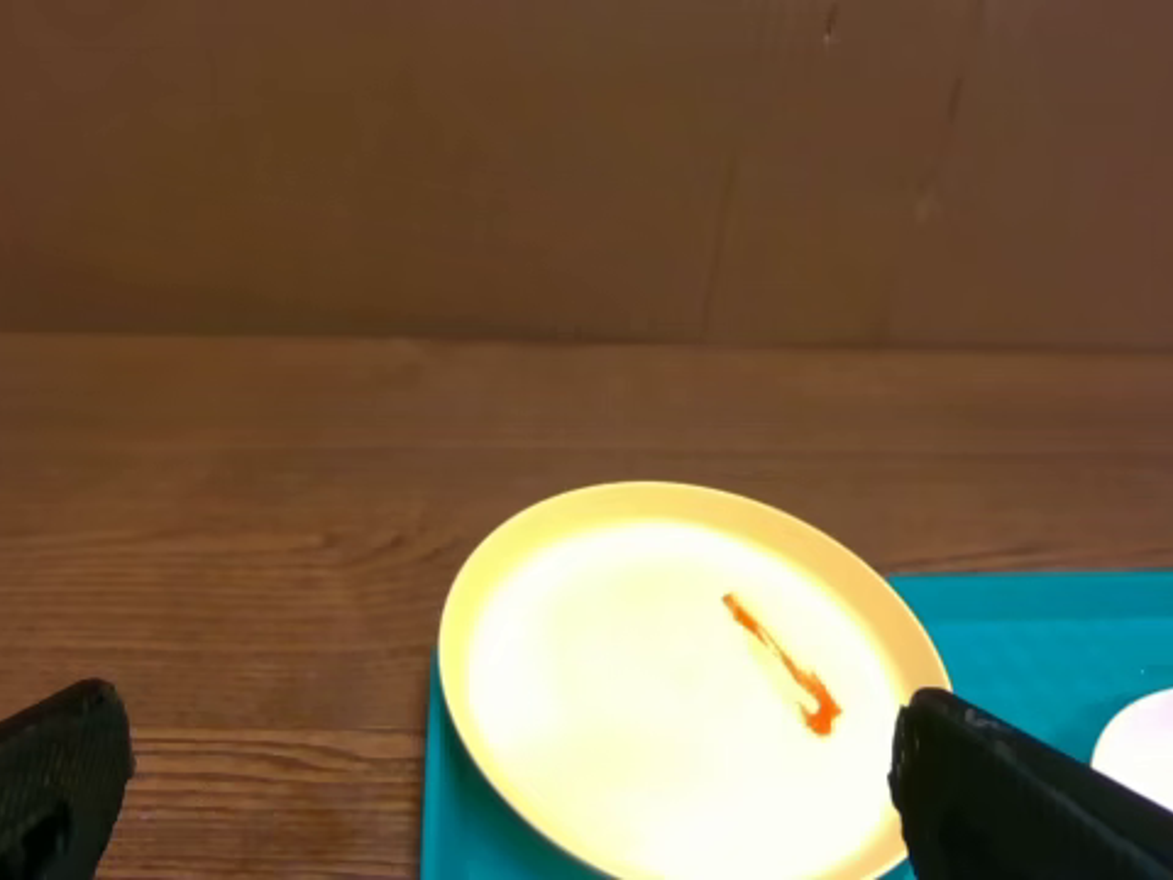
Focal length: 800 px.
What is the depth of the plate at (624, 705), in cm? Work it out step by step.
True size ≈ 18.4 cm
Edge pixels: (443, 680), (946, 680)
Size in pixels = 946 − 443 = 503 px
Depth = focal length × true size / size in pixels = 800 × 18.4 / 503 = 29.3 cm
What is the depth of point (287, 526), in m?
0.401
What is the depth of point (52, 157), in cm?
54.1
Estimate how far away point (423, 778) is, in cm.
28.1
